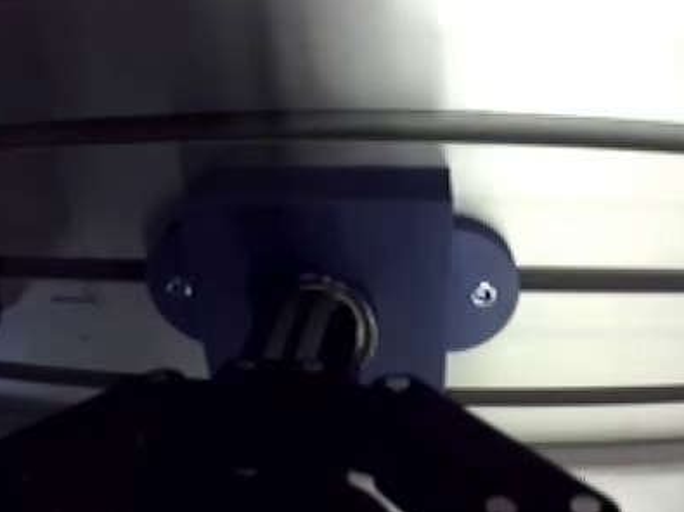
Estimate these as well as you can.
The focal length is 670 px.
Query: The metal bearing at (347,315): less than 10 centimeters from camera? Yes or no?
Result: no
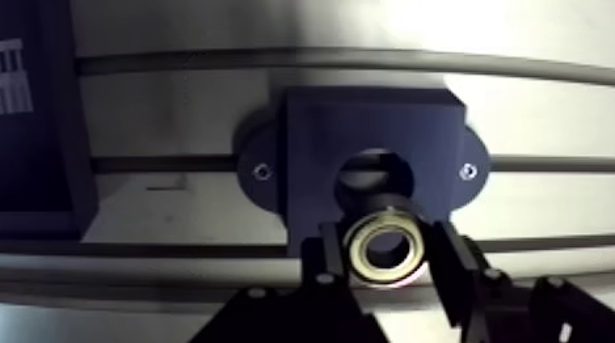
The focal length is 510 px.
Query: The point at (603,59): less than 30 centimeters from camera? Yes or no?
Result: yes
